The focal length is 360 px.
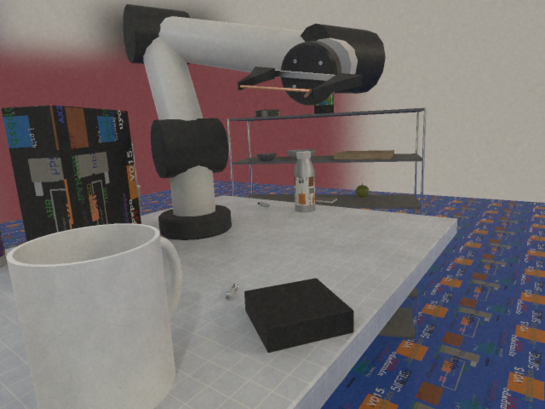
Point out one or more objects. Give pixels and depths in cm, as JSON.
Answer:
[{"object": "mug", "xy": [97, 315], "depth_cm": 21.0}, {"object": "box", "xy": [297, 313], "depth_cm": 31.0}, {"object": "bottle", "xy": [304, 183], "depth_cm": 75.5}]

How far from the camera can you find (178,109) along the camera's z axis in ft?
2.03

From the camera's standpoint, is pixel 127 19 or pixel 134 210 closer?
pixel 134 210

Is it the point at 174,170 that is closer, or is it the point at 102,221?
the point at 102,221

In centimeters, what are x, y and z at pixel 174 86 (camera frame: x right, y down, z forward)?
(-17.0, -20.4, 63.0)

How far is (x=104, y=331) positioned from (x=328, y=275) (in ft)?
0.93

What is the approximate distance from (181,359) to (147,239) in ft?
0.33

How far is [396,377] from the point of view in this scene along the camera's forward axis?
1.32 m

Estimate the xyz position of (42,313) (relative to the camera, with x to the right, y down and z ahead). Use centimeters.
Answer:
(-13.0, 6.1, 20.5)

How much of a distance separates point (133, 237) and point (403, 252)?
36.8 cm

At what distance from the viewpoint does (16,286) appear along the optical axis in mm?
210

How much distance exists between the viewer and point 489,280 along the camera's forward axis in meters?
2.07

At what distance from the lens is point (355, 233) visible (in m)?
0.61

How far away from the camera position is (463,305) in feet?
5.93

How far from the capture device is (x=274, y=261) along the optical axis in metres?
0.50

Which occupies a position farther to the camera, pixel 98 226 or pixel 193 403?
pixel 98 226

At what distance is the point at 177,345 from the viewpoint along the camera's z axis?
0.31 meters

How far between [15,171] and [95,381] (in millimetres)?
296
